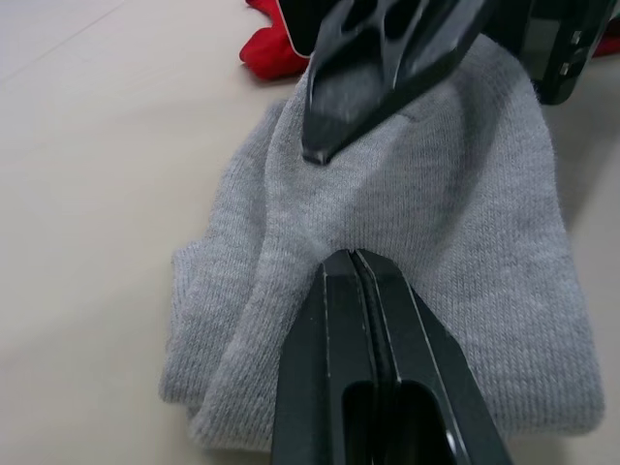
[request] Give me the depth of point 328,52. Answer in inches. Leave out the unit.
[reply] 3.2
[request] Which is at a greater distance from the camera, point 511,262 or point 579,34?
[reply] point 579,34
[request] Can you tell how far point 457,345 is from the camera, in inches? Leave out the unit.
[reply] 2.5
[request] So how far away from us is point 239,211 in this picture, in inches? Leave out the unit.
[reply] 4.5
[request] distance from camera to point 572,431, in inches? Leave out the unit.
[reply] 2.7
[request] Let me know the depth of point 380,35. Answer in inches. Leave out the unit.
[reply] 2.9
